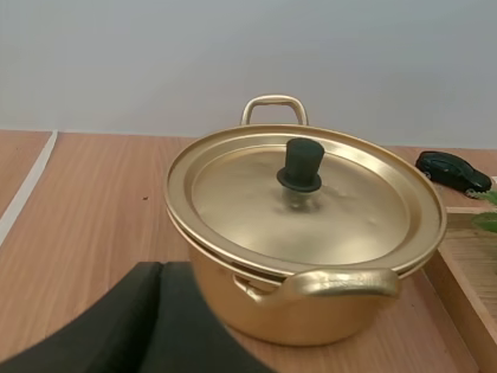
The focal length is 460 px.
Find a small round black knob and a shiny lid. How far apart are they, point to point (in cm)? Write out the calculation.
Small round black knob: pixel (304, 154), depth ≈ 27.1 cm
Shiny lid: pixel (249, 193), depth ≈ 28.0 cm
Difference in the image plane ≈ 4.0 cm
Depth difference = 28.0 - 27.1 = 0.9 cm
Total distance = √(difference in the image plane² + depth difference²) = √(4.0² + 0.9²) = 4.1 cm
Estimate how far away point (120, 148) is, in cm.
47.2
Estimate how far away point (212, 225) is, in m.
0.259
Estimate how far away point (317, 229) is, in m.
0.254
